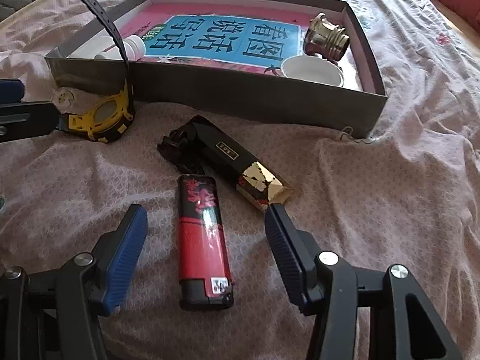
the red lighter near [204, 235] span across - 0.022m
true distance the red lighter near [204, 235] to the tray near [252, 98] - 0.095m
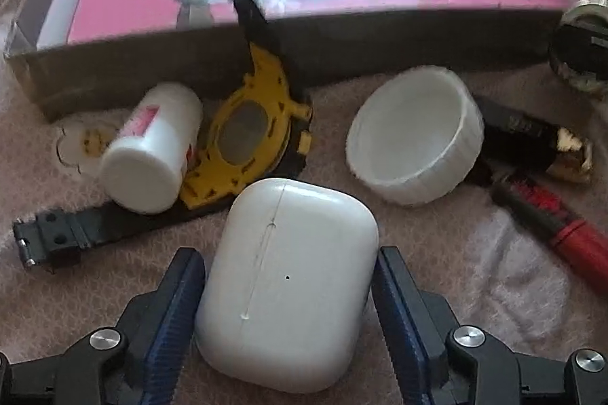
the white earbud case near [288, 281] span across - 0.042m
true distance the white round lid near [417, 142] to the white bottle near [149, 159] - 0.088m
